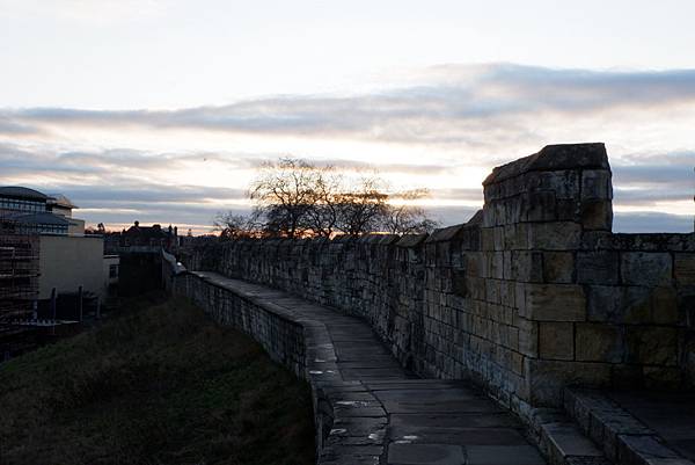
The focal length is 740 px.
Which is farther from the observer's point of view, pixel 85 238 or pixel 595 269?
pixel 85 238

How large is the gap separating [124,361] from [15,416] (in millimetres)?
3445

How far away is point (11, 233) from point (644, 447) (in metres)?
45.7

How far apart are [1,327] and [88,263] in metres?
11.5

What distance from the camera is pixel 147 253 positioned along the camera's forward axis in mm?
56531

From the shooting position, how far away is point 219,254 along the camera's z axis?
29719mm

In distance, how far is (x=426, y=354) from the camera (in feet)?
27.3

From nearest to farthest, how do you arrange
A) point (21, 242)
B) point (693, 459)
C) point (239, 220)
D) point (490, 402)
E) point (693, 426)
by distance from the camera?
1. point (693, 459)
2. point (693, 426)
3. point (490, 402)
4. point (21, 242)
5. point (239, 220)

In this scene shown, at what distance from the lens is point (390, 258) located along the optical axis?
409 inches

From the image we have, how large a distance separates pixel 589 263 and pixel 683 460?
188cm

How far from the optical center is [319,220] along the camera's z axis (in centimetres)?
4478

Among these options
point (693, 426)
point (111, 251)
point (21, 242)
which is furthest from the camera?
point (111, 251)

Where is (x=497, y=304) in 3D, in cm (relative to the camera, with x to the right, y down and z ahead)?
(122, 58, 606)

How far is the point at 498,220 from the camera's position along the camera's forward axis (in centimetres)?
604

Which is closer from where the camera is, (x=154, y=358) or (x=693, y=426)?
(x=693, y=426)

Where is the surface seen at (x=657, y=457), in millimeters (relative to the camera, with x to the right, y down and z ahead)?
(1491, 1081, 3582)

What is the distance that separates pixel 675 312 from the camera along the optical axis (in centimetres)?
511

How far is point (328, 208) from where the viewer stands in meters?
45.7

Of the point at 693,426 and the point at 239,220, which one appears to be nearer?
the point at 693,426

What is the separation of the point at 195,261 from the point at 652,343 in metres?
29.7

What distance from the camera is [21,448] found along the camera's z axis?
1091cm

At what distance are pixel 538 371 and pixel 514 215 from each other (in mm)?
1182

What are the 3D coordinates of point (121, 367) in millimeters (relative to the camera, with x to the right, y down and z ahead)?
(-4627, 2745, 15211)
